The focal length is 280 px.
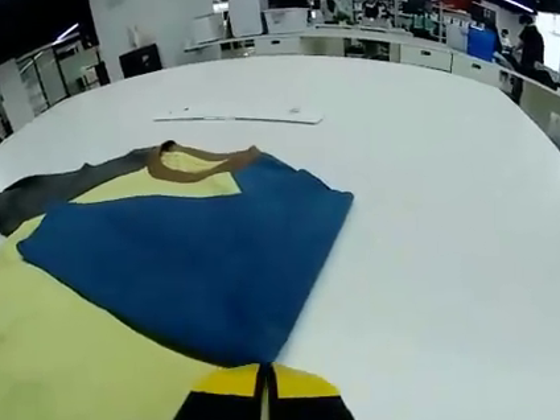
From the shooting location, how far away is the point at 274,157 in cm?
27.1

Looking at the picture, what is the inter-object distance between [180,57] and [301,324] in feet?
9.71

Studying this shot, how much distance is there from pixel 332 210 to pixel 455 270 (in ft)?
0.32

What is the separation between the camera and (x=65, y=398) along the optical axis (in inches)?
3.84

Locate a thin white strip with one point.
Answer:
(238, 116)

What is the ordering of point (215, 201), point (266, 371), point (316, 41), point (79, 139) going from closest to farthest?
point (266, 371) → point (215, 201) → point (79, 139) → point (316, 41)

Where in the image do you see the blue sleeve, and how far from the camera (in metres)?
[193, 254], 0.178 metres

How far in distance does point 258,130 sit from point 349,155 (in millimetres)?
127

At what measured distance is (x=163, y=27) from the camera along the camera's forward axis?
2.18m

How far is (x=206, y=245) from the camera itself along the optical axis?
184mm

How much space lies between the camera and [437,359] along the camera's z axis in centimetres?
11.2

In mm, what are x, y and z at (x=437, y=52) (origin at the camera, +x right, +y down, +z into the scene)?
(1170, -1182, 1574)

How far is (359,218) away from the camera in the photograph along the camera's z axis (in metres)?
0.20

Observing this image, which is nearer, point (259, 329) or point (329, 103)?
point (259, 329)

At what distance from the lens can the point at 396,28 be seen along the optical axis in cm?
399.0

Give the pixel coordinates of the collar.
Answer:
[193,160]

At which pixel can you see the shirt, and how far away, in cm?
[49,333], 13.2 cm

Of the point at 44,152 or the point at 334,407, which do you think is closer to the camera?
the point at 334,407

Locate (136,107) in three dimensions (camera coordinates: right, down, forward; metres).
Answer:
(-0.324, -0.245, 0.553)

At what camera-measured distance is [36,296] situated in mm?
157

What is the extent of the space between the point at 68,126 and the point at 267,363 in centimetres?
84.6

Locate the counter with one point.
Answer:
(485, 227)
